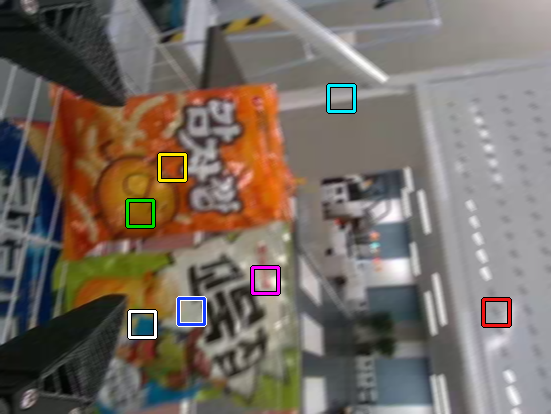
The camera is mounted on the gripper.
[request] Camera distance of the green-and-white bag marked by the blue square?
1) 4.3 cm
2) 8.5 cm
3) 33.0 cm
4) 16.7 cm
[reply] 3
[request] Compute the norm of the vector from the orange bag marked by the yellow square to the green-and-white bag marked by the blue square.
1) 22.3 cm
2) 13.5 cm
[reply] 2
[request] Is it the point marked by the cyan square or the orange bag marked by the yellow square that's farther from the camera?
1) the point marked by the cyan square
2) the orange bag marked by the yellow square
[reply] 1
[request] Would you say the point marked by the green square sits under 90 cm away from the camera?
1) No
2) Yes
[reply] 2
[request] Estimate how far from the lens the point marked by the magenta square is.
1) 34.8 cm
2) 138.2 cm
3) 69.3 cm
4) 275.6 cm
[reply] 1
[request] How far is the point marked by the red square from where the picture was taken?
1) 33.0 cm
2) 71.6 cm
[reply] 1
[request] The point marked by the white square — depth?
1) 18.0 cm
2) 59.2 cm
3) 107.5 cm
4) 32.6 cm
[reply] 4
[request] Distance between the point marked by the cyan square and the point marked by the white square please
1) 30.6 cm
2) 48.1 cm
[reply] 1
